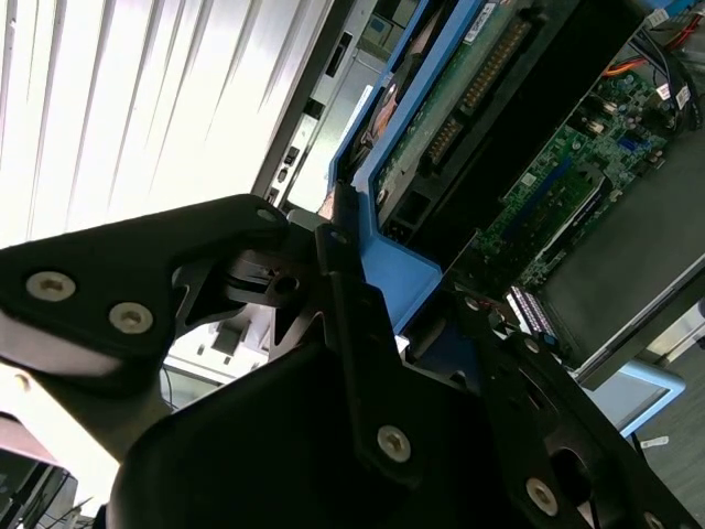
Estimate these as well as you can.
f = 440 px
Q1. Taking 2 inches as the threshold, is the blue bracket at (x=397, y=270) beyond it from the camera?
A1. yes

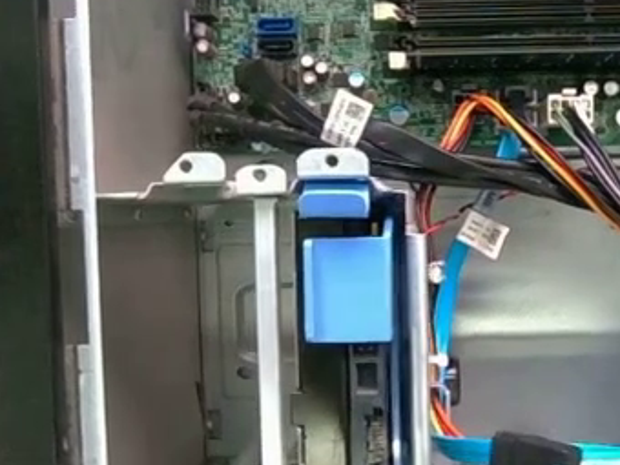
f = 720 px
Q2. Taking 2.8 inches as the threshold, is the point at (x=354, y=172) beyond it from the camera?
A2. yes

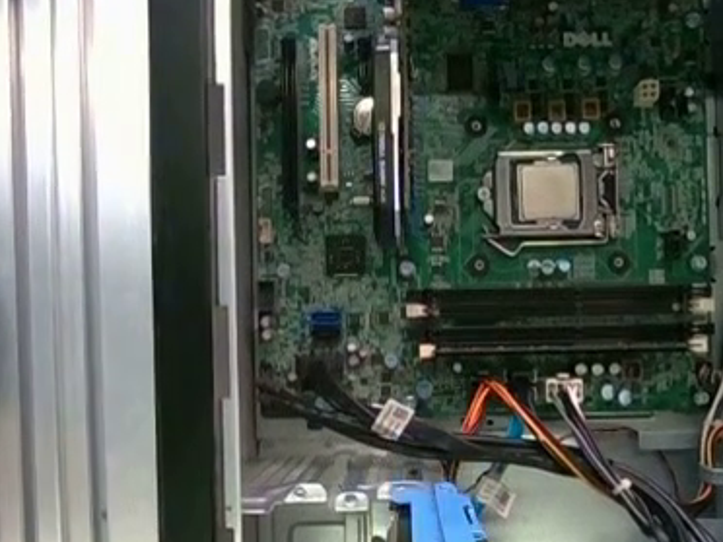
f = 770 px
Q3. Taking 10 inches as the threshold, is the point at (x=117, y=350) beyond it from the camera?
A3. yes

